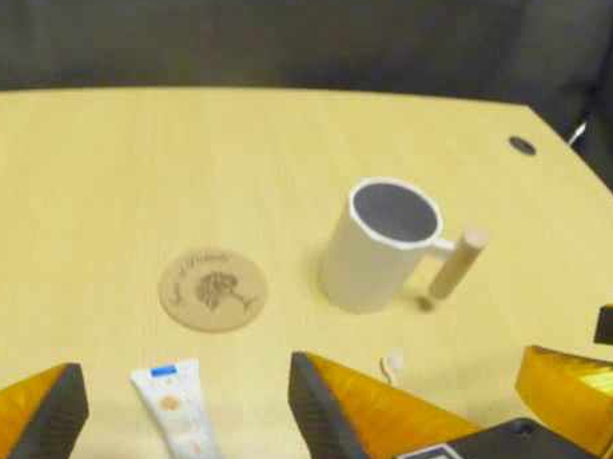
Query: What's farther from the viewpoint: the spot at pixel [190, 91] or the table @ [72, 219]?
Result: spot at pixel [190, 91]
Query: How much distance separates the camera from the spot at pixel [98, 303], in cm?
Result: 34.8
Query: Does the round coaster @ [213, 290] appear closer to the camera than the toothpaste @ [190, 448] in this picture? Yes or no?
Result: no
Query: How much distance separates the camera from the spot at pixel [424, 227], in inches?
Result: 15.0
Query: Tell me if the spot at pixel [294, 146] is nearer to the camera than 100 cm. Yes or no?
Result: yes
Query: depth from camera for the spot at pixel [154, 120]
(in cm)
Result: 59.9
